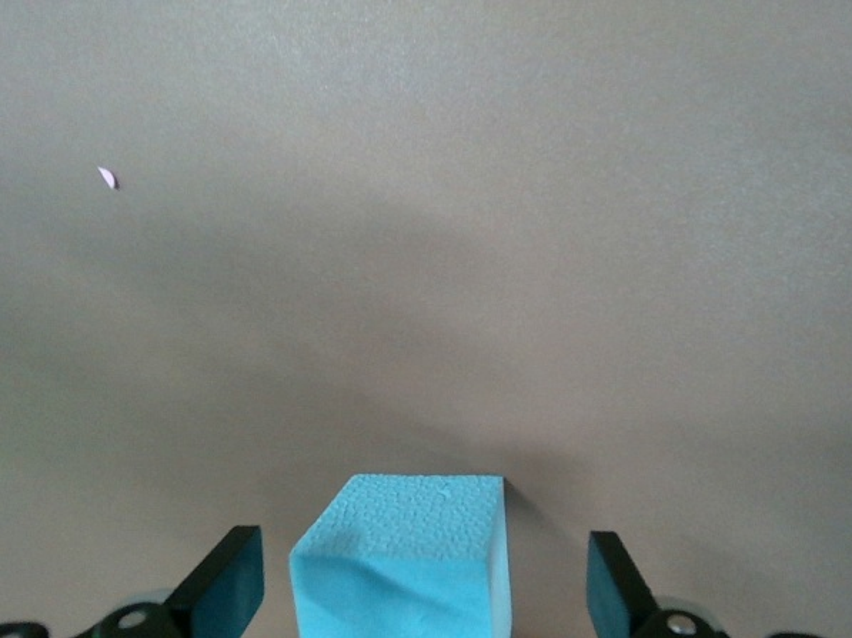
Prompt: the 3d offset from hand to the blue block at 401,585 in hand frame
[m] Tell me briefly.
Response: 0.006 meters to the left, 0.003 meters down and 0.012 meters back.

